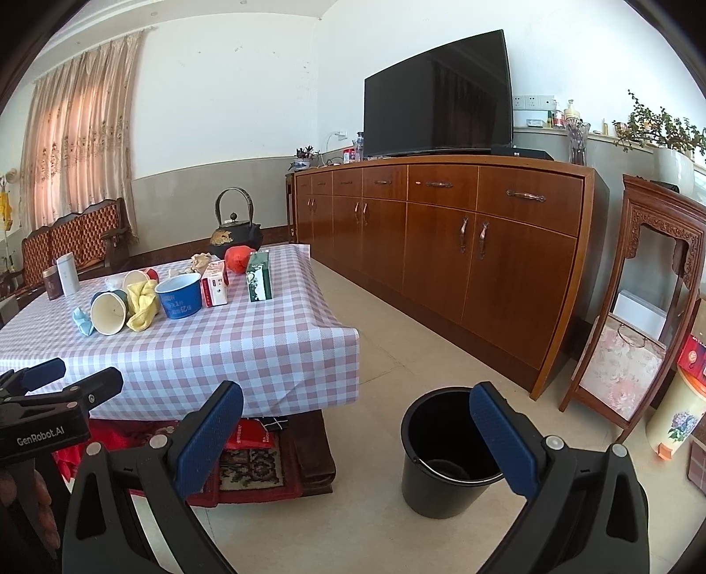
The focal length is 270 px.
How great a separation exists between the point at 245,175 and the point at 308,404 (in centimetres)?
275.6

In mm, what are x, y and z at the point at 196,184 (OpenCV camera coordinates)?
(-1619, -1212, 2204)

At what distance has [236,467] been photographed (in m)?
0.47

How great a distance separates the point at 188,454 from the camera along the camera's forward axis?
0.197 ft

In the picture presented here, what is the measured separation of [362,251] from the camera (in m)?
1.56

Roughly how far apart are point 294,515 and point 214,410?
58.2cm

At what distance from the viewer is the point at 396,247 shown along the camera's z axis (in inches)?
50.24

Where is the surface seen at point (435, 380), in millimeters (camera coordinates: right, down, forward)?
(276, 265, 896)

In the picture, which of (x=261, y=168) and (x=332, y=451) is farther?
(x=261, y=168)

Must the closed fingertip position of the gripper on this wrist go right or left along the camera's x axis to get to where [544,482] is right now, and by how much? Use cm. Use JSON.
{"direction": "right", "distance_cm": 4.8}

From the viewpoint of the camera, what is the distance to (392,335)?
46.02 inches

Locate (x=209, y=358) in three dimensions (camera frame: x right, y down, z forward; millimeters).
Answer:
(-185, 68, 300)

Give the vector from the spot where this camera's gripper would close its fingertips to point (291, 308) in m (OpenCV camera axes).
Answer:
(-0.095, -0.030, 0.257)

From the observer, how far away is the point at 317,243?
2113mm

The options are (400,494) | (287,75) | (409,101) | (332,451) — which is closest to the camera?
(400,494)

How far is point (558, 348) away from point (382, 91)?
177.5 cm

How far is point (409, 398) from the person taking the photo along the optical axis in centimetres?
81.9

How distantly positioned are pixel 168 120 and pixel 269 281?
285.4 cm

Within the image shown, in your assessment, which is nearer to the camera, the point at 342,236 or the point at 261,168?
the point at 342,236

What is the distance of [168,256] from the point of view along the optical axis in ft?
7.60

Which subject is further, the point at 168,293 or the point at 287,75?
the point at 287,75

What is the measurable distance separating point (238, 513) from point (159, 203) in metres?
2.80

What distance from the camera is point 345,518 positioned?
461 mm

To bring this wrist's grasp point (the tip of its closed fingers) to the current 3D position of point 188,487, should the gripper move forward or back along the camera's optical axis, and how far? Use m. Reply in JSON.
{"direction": "back", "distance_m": 0.074}

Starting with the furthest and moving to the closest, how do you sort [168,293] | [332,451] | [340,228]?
1. [340,228]
2. [332,451]
3. [168,293]

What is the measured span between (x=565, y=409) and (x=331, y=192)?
70.17 inches

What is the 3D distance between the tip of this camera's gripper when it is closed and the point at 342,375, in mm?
245
